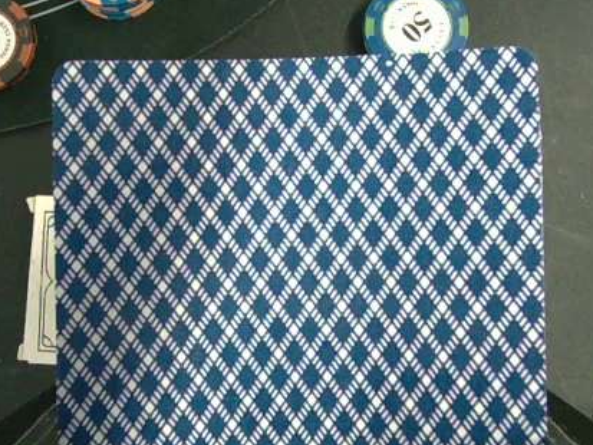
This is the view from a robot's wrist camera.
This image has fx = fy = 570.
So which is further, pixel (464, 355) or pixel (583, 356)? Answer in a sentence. I think pixel (583, 356).
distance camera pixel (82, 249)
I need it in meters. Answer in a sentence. It's about 0.071 m away.
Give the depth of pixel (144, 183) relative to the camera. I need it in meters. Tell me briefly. 0.071 m from the camera.
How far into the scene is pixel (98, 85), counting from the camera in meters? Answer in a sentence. I'd say 0.070 m.
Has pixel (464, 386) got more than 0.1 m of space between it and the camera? No
